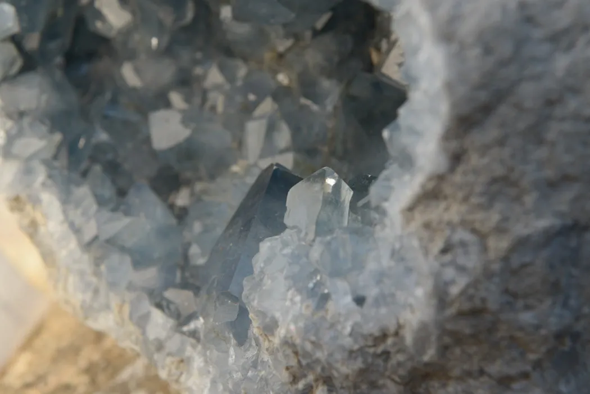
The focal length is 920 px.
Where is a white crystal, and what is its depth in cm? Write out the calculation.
Position in the image: (318, 203)
Edges: (295, 226), (342, 180)
Size in the image = √((342 − 295)² + (226 − 180)²) = 66 px
Physical size ≈ 1.1 cm
Depth = focal length × physical size ÷ size in the image = 920 × 1.1 ÷ 66 = 15.3 cm
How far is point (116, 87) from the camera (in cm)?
22.3
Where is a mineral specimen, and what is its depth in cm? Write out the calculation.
Position in the image: (248, 230)
Edges: (214, 288), (285, 168)
Size in the image = √((285 − 214)² + (288 − 168)²) = 139 px
Physical size ≈ 2.8 cm
Depth = focal length × physical size ÷ size in the image = 920 × 2.8 ÷ 139 = 18.5 cm
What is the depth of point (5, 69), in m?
0.202
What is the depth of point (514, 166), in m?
0.138
